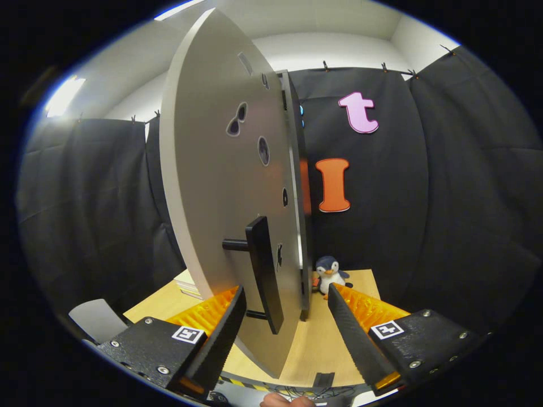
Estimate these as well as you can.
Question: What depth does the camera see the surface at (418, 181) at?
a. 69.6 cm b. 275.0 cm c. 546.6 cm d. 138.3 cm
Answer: a

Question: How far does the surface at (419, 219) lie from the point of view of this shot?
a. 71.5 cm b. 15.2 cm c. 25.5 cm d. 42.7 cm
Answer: a

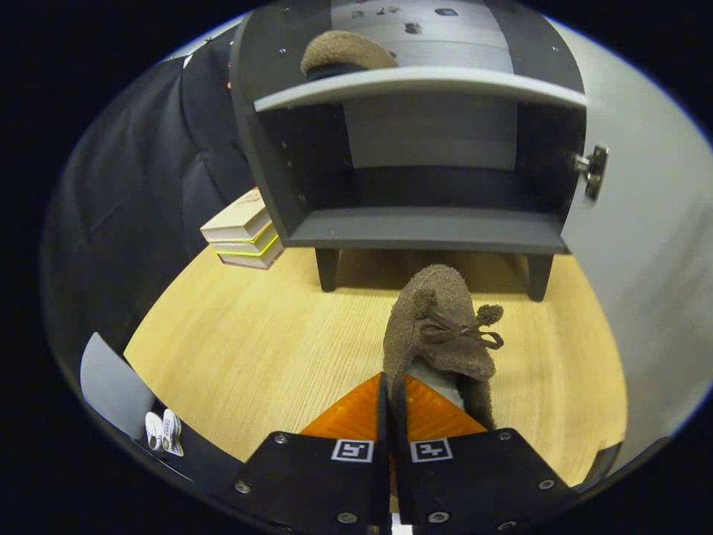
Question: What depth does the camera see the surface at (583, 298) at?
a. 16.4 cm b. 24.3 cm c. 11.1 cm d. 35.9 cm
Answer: b

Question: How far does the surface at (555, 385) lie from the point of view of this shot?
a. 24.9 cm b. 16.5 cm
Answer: b

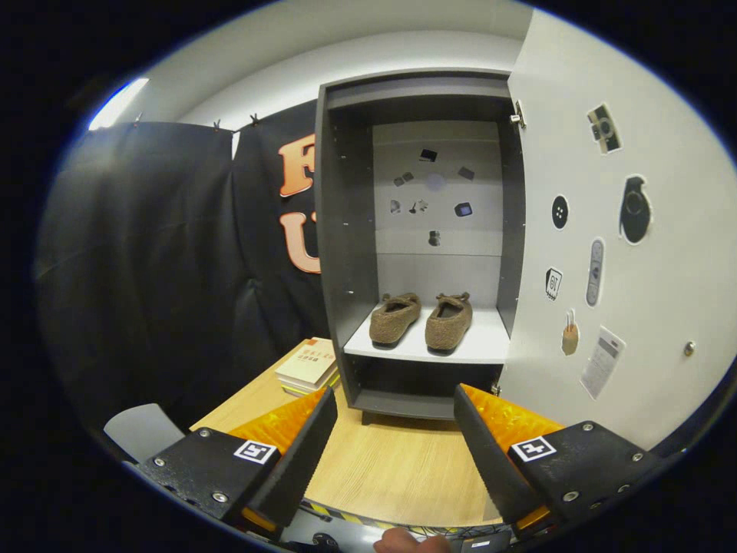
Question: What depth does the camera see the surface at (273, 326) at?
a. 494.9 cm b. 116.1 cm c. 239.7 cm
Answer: b

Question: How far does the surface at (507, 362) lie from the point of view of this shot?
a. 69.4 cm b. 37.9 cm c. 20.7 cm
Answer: b

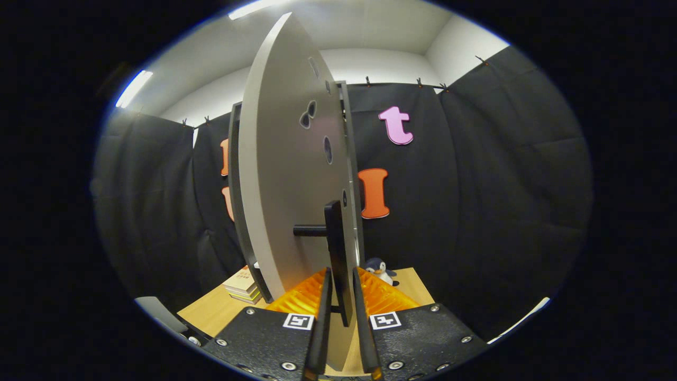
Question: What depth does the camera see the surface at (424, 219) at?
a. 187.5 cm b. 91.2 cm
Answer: b

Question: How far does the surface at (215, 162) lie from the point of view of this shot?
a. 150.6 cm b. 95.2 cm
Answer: b

